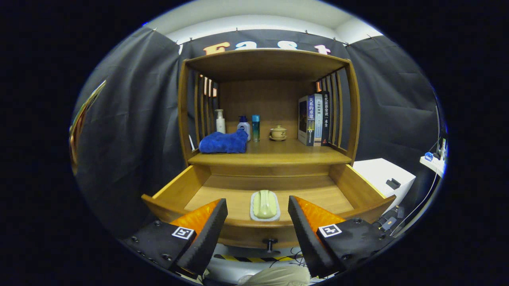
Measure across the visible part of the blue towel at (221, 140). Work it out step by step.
Real size ~ 16.5 cm
Opposite edges: (200, 141), (247, 140)
Apparent size = sqrt((247 - 200)**2 + (141 - 140)**2) = 47 px
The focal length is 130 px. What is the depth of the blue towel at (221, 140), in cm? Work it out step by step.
Depth = focal length * real size / apparent size = 130 * 16.5 / 47 = 45.6 cm
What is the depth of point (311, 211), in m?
0.103
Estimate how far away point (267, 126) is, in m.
0.688
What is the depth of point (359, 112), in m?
0.299
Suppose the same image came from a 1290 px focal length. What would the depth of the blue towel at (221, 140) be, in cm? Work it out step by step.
Depth = focal length * real size / apparent size = 1290 * 16.5 / 47 = 452.9 cm
